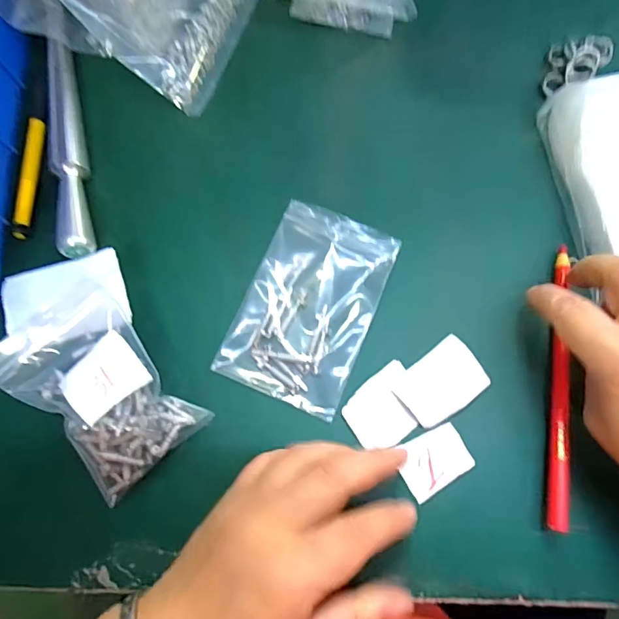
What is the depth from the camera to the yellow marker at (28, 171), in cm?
30.9
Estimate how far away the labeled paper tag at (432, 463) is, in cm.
26.1
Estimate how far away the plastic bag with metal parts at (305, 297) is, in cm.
28.2
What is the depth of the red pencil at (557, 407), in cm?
26.3
